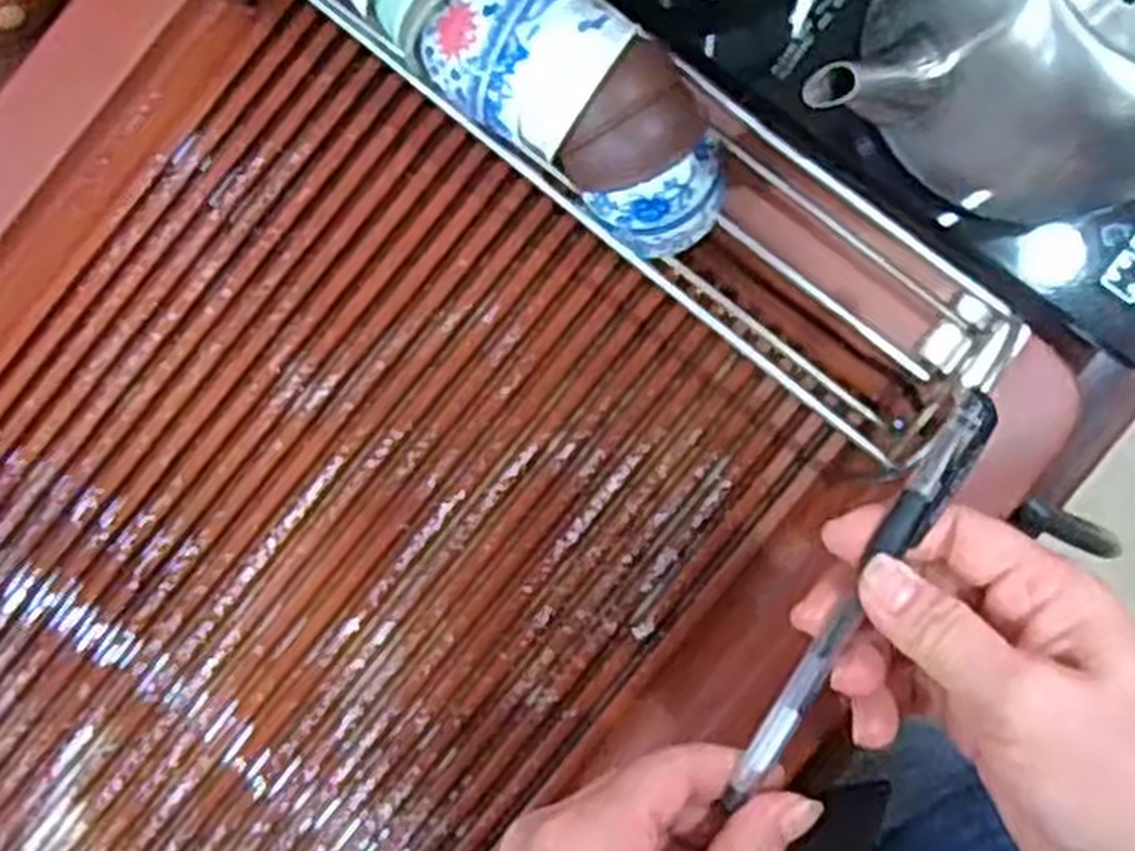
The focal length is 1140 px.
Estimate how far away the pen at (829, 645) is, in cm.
34.5
